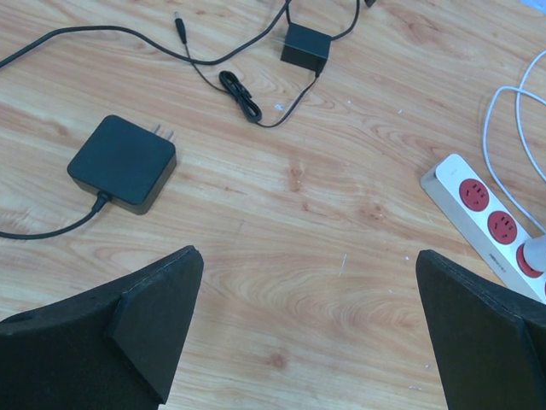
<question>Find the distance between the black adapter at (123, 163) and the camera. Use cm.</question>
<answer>30.6 cm</answer>
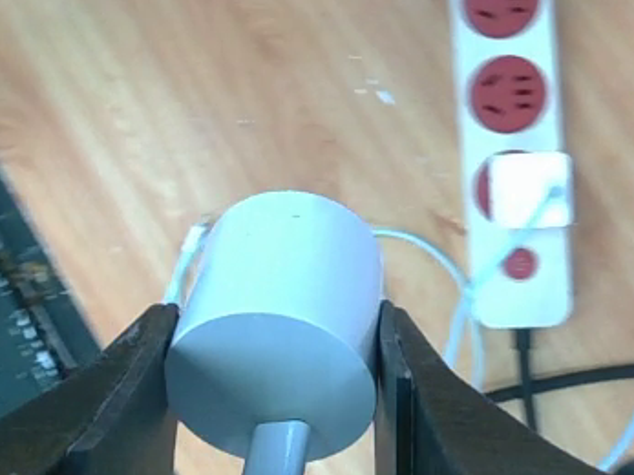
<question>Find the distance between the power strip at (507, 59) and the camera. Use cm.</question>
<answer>36.8 cm</answer>
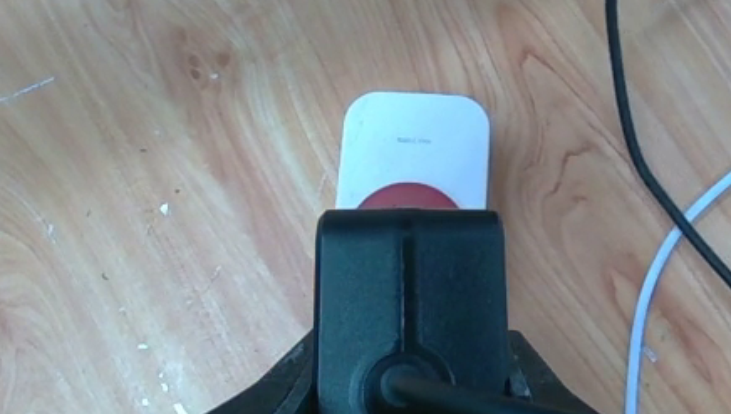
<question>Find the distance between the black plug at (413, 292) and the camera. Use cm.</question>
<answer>11.0 cm</answer>
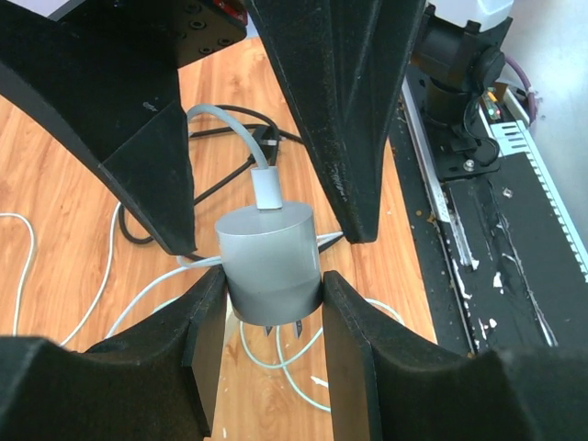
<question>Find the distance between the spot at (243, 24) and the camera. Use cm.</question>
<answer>14.1 cm</answer>
